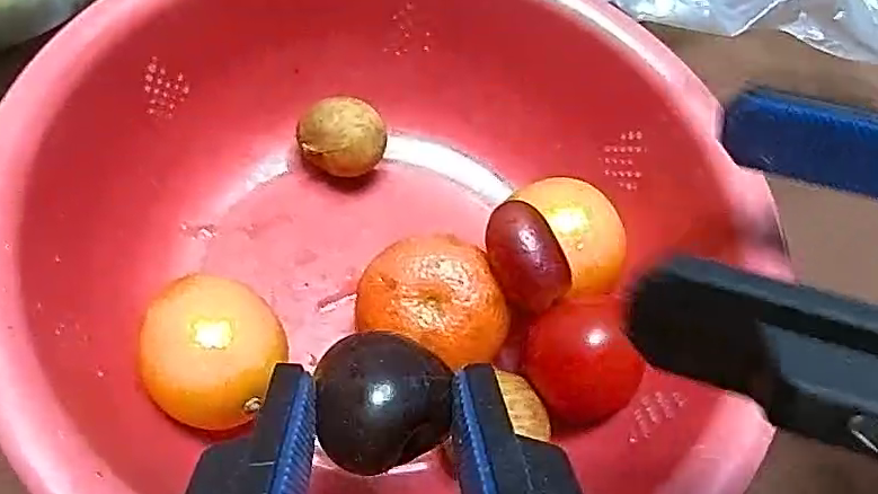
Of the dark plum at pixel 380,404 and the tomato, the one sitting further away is the tomato.
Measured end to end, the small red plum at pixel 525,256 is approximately 0.03 m.
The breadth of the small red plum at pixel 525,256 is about 0.02 m.
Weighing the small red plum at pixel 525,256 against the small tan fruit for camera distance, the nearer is the small red plum.
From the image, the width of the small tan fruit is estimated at 0.03 m.
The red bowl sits 0.17 m from the camera.
